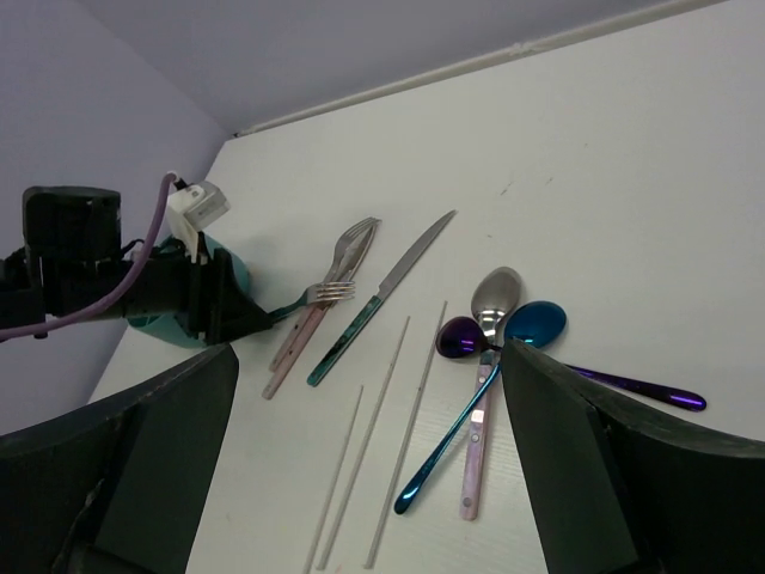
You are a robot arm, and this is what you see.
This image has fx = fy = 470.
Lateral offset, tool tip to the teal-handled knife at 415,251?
Right 3.8 cm.
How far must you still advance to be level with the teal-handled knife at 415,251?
26.2 cm.
